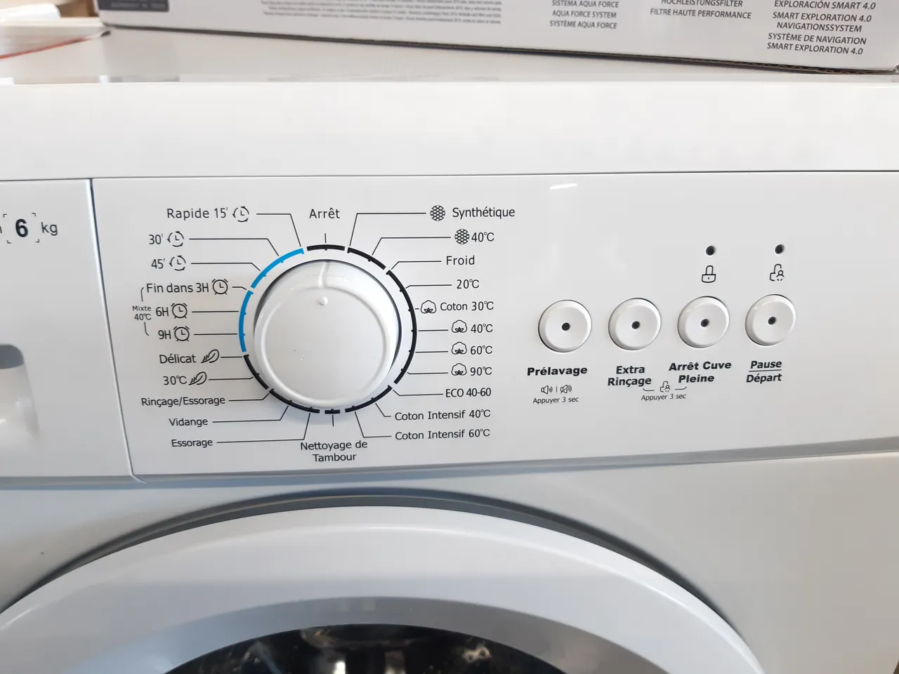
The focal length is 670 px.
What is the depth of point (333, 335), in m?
0.241
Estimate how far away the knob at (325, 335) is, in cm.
25.2
